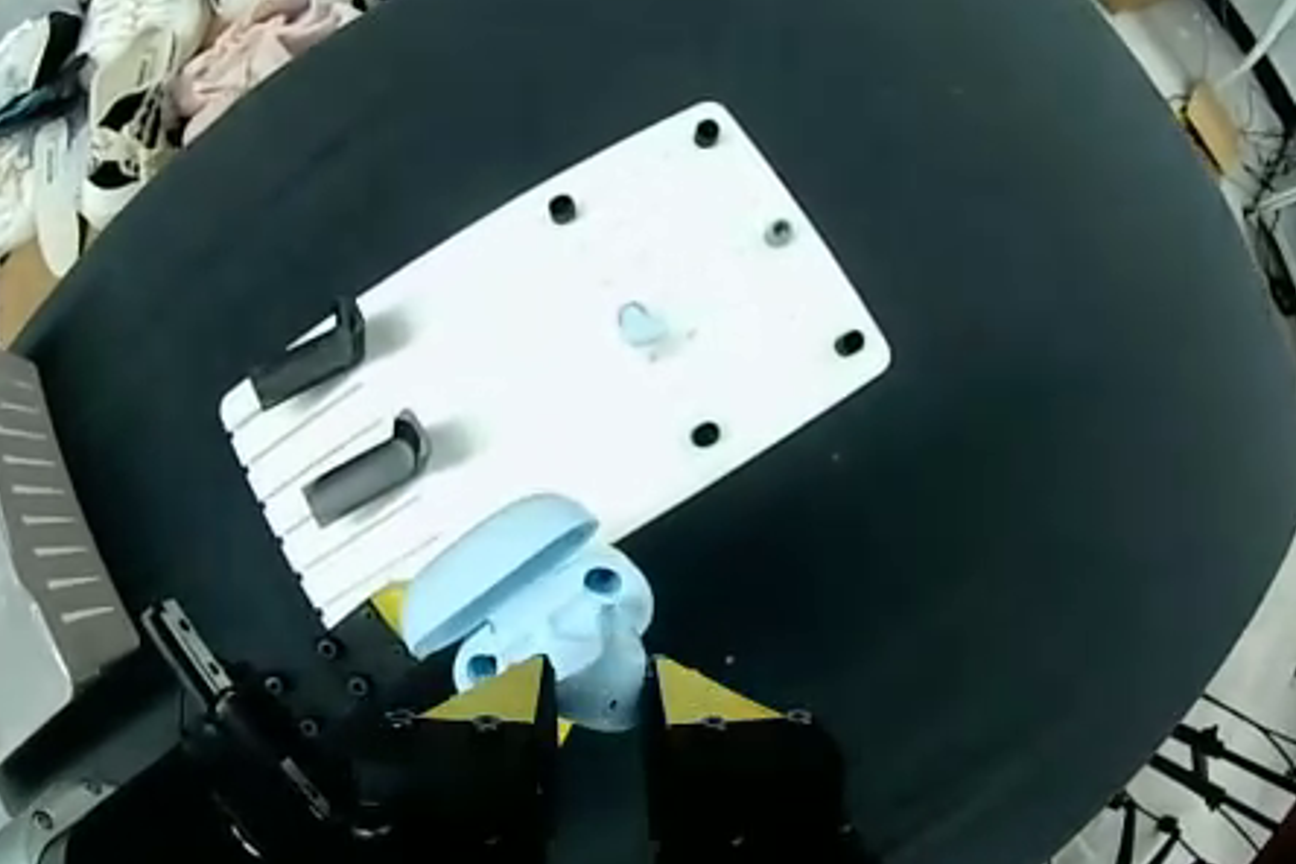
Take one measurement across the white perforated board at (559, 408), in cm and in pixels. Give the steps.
Real span ≈ 15.6 cm
Endpoints: (454, 238), (633, 526)
Apparent span = √((633 − 454)² + (526 − 238)²) = 339 px
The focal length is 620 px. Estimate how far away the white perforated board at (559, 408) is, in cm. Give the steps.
Depth = focal length × real span / apparent span = 620 × 15.6 / 339 = 28.5 cm
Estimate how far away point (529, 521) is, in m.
0.122
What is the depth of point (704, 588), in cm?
27.2
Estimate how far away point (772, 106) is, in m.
0.282
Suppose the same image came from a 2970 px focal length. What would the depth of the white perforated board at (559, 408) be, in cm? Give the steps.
Depth = focal length × real span / apparent span = 2970 × 15.6 / 339 = 136.7 cm
